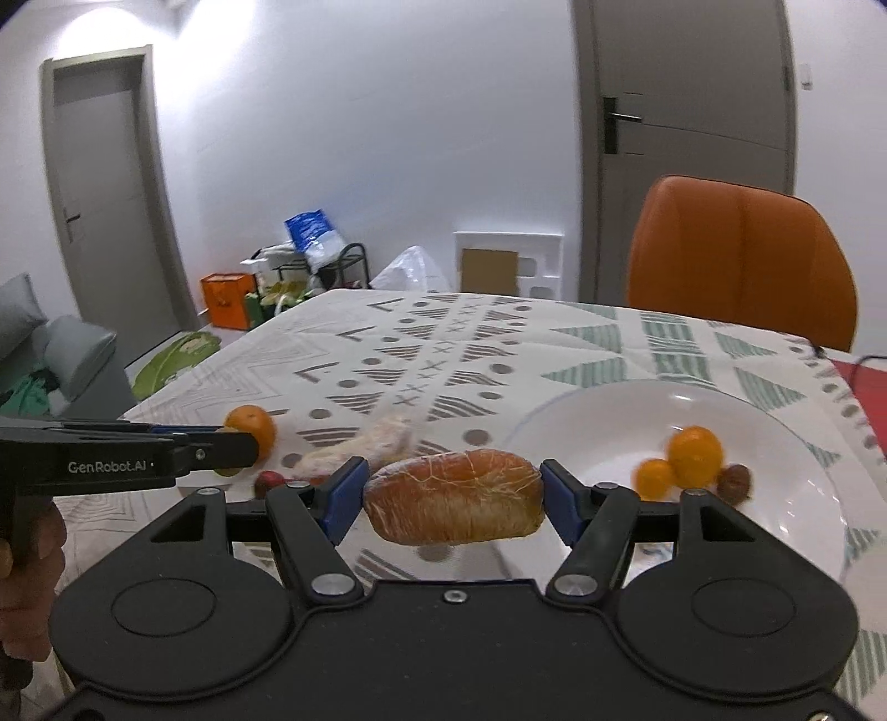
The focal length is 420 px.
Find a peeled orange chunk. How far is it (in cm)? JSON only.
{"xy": [454, 504], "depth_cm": 11.7}
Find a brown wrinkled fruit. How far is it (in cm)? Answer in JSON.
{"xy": [734, 482], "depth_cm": 19.5}
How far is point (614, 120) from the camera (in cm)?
127.0
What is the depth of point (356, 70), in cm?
148.4
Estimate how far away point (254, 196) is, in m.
1.991
